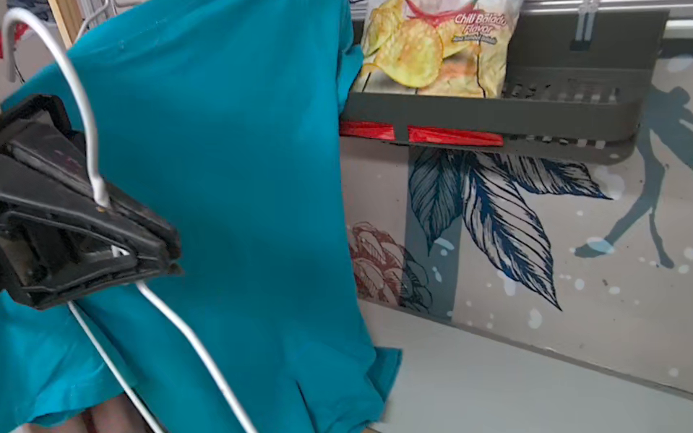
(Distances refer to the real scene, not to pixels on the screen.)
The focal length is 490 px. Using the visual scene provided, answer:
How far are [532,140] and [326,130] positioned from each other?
19.7 centimetres

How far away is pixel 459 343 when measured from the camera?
750 millimetres

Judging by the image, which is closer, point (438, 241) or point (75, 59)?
point (75, 59)

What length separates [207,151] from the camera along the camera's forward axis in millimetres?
425

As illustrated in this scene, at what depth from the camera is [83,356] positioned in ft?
1.135

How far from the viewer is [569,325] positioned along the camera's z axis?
29.39 inches

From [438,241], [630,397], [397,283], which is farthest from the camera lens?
[397,283]

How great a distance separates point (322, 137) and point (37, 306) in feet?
1.239

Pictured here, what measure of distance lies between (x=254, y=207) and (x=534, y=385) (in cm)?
44.4

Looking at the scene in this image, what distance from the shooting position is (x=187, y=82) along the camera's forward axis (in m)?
0.394

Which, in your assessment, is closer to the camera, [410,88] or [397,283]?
[410,88]

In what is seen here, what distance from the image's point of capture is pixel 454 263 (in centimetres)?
79.0

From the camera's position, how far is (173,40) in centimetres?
37.0

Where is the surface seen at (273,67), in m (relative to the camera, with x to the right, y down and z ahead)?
(-0.073, -0.132, 0.474)

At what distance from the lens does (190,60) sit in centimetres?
39.1

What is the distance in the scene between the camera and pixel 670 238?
65.7 centimetres

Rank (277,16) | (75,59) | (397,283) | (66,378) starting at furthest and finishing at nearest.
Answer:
(397,283), (277,16), (66,378), (75,59)

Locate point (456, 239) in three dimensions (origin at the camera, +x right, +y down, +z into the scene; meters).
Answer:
(0.157, 0.036, 0.777)

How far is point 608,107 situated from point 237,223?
0.326 metres

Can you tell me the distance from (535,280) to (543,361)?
0.344ft

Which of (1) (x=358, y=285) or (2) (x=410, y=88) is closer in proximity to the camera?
(2) (x=410, y=88)

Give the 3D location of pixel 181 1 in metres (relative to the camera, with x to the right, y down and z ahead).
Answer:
(-0.131, -0.155, 0.376)

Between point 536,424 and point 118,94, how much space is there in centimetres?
58.8
